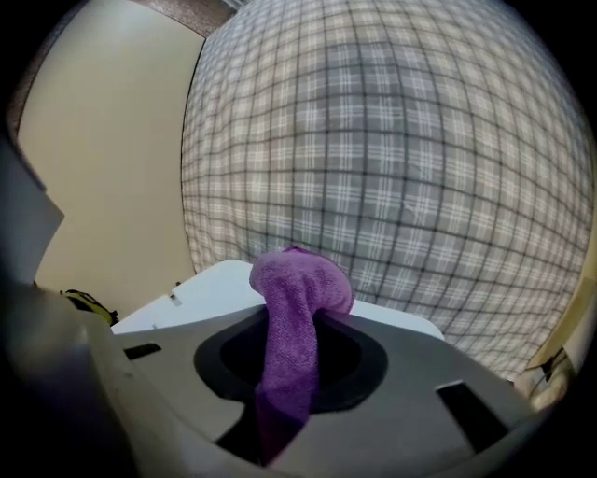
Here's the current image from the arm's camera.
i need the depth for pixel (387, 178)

22.1 cm.

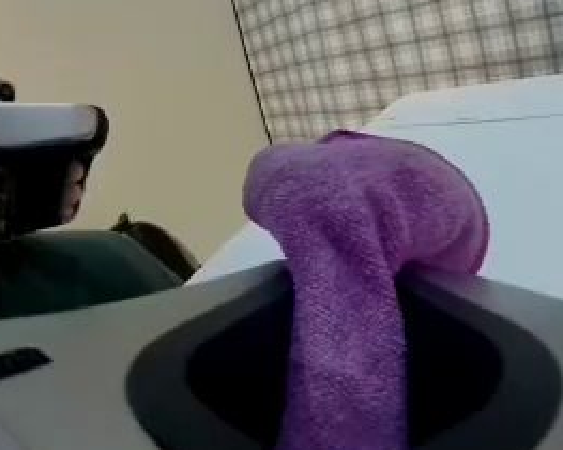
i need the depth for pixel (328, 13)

74.3 cm.

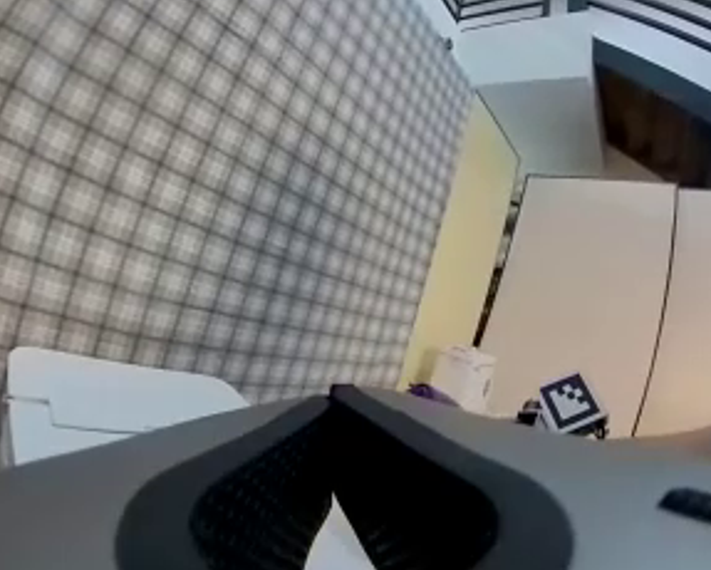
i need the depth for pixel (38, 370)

41.3 cm.

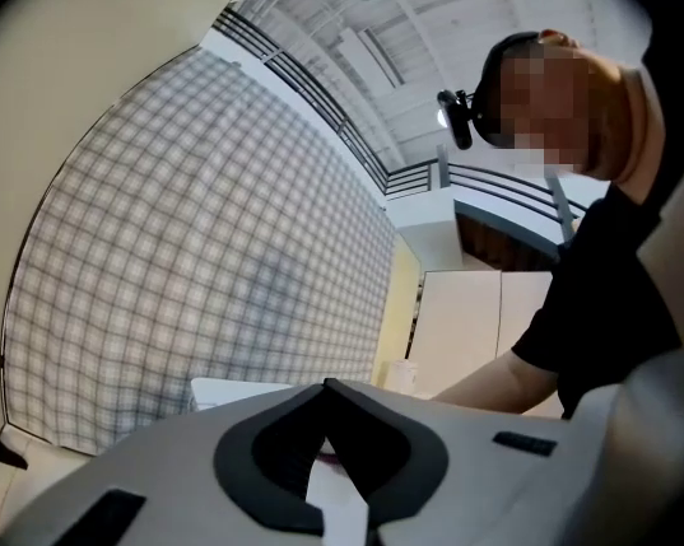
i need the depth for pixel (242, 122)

67.3 cm.

